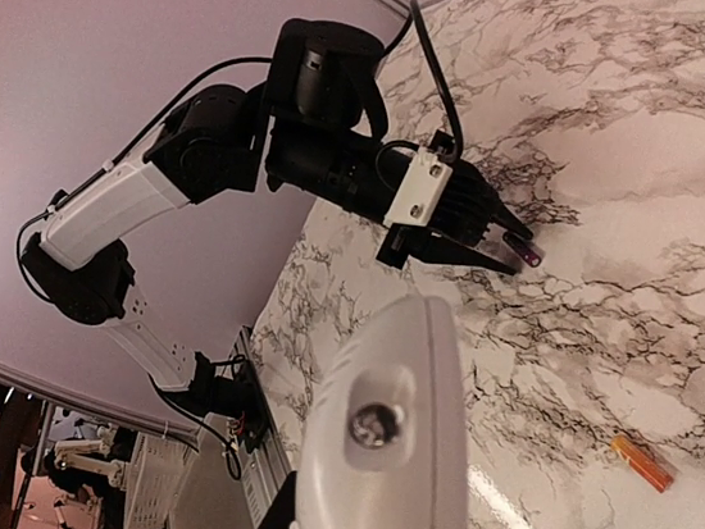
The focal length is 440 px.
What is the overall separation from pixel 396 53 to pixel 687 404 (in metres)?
0.714

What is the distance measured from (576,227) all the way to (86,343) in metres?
0.865

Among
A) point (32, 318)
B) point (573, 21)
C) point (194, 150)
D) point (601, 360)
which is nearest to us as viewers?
point (601, 360)

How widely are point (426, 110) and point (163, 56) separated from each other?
484 mm

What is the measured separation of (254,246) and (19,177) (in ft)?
1.560

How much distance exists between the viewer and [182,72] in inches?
27.64

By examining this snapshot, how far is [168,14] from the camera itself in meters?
0.663

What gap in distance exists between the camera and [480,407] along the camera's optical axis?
1.007 feet

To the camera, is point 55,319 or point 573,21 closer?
point 573,21

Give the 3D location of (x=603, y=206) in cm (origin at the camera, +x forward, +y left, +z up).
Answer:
(27.4, -17.5, 4.0)

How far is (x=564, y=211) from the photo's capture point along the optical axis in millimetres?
303

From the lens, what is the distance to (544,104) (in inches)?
14.18

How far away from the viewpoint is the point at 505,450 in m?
0.272

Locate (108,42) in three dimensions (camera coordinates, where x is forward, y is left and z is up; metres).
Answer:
(0.635, 0.434, 0.395)

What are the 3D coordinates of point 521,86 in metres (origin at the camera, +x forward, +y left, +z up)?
(0.396, -0.169, 0.178)

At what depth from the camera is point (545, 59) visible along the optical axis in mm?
376

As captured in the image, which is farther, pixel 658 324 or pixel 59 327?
pixel 59 327

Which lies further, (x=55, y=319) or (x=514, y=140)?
(x=55, y=319)

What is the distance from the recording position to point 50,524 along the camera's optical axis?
2672mm

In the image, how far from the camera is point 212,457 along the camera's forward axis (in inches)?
30.35

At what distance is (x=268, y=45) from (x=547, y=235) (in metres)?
0.652

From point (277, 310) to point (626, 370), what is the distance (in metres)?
0.597

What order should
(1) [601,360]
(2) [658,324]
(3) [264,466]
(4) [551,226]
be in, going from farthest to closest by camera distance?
(3) [264,466] → (4) [551,226] → (1) [601,360] → (2) [658,324]
